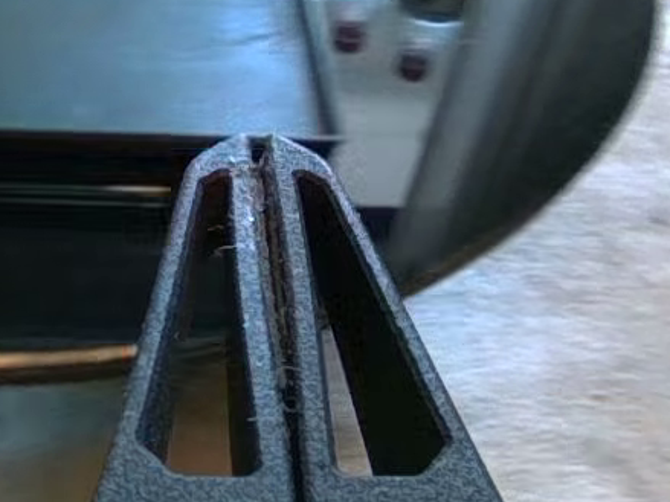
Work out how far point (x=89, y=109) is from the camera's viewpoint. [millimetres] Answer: 538 millimetres
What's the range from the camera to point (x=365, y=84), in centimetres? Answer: 60.2 centimetres
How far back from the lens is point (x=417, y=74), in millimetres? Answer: 617 millimetres
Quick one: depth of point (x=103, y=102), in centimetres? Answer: 54.4 centimetres
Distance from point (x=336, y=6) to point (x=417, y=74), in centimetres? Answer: 8.0 centimetres
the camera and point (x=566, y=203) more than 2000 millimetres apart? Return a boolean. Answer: false
